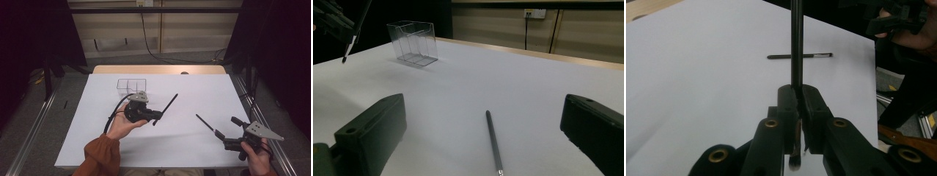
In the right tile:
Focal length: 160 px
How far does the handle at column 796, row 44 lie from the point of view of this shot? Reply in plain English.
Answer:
Estimated at 80 mm.
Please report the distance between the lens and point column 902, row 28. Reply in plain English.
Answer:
About 234 mm.
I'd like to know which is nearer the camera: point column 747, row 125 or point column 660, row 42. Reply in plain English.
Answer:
Point column 747, row 125 is closer.
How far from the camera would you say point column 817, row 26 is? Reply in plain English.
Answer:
Roughly 441 mm.
